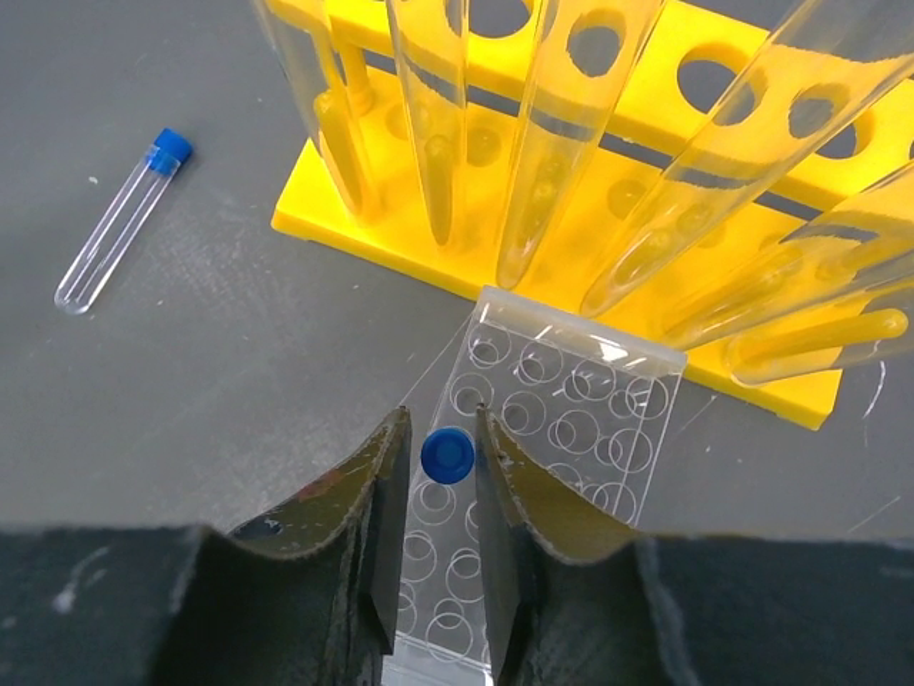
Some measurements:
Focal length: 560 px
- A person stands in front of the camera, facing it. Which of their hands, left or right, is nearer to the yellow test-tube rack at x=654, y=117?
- left
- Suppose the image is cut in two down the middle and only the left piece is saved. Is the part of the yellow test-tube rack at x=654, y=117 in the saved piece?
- no
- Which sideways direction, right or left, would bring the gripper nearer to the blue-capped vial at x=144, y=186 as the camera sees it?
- left
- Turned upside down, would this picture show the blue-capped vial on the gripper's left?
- no
